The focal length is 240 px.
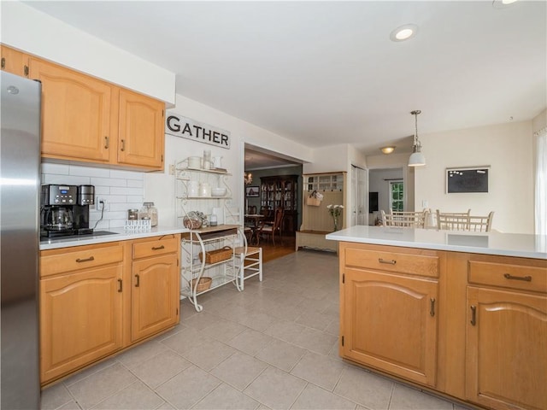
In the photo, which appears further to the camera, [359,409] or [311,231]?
[311,231]

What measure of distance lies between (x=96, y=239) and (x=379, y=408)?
2.07m

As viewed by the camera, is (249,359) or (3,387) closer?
(3,387)

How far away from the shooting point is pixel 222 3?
5.12 ft

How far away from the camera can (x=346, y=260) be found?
65.3 inches

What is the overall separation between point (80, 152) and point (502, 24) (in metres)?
3.30

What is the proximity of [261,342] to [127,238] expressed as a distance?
1.38m

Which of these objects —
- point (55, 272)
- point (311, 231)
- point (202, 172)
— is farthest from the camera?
point (311, 231)

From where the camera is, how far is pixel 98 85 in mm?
1906

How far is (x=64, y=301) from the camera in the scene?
4.91ft

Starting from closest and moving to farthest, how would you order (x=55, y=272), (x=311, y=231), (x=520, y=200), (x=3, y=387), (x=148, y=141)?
(x=3, y=387) → (x=55, y=272) → (x=148, y=141) → (x=520, y=200) → (x=311, y=231)

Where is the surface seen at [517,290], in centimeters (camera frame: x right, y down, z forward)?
(122, 43, 119)

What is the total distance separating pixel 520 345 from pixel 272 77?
109 inches

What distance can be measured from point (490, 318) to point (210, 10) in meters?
2.51

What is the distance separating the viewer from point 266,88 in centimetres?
278

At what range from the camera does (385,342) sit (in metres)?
1.53

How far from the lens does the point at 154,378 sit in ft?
5.18

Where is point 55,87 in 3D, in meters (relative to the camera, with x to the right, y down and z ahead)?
(-1.55, -0.83, 1.68)

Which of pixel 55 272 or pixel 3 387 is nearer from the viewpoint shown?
pixel 3 387

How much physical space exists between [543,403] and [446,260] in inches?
29.7

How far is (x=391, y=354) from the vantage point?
1.52 m

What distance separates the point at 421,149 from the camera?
4762 mm

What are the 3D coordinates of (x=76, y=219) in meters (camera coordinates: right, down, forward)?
(-1.59, 0.12, 1.91)
